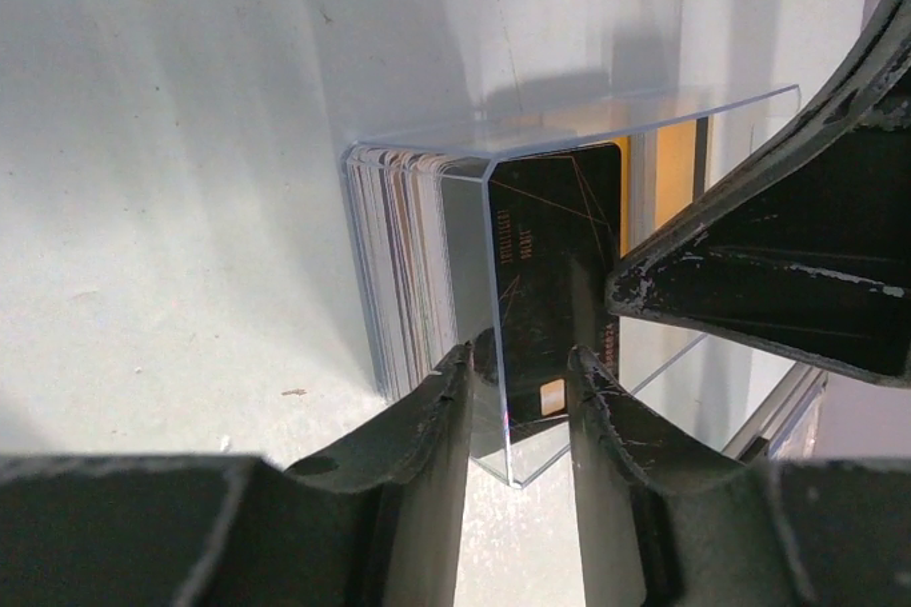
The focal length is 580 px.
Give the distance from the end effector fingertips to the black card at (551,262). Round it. Estimated at 1 in.
